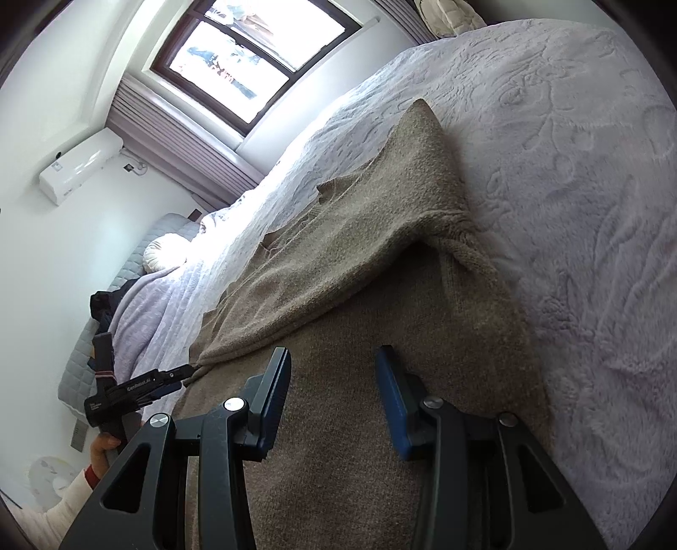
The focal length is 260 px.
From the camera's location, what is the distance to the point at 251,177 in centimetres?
200.4

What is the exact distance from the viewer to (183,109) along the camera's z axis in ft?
5.252

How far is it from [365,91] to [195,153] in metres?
1.759

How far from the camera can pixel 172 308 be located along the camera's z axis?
3.404ft

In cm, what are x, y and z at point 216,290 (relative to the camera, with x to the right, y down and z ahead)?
(-27.3, 0.5, 57.6)

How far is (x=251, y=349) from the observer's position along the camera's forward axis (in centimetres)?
19.4

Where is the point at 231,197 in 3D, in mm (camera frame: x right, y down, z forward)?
(-945, -854, 2221)

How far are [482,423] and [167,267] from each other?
5.345ft

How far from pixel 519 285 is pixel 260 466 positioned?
142 millimetres

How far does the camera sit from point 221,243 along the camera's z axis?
119.6cm

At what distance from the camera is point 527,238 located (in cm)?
7.0

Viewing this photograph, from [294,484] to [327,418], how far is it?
3.5 centimetres

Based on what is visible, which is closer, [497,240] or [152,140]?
[497,240]

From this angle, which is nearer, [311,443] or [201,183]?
[311,443]

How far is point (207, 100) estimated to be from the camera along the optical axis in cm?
168.4

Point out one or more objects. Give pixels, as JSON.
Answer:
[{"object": "window", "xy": [253, 55]}, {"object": "air conditioner", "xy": [80, 165]}]

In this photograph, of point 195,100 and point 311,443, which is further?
point 195,100

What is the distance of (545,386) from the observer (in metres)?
0.054
